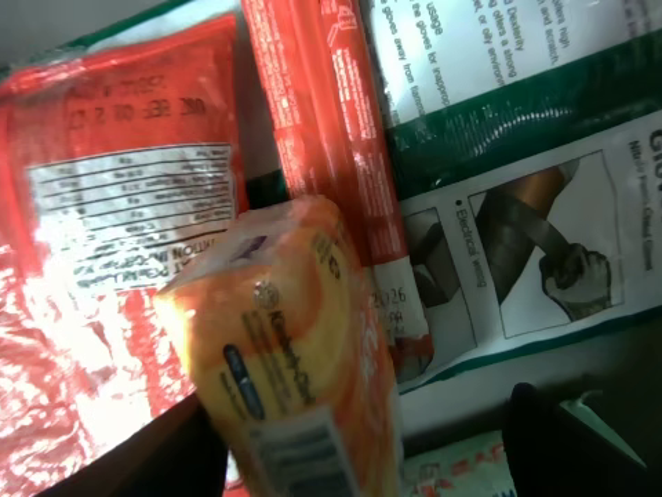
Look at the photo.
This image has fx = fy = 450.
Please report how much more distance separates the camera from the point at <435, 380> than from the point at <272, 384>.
Approximately 0.073 m.
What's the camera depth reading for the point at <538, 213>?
Approximately 0.121 m.
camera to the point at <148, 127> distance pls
Approximately 0.102 m.
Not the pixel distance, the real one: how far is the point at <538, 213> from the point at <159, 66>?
Approximately 0.104 m.
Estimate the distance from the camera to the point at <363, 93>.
Approximately 0.113 m.
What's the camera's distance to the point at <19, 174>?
Approximately 0.101 m.
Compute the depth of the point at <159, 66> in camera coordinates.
Approximately 0.107 m.
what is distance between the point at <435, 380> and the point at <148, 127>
Approximately 0.110 m.
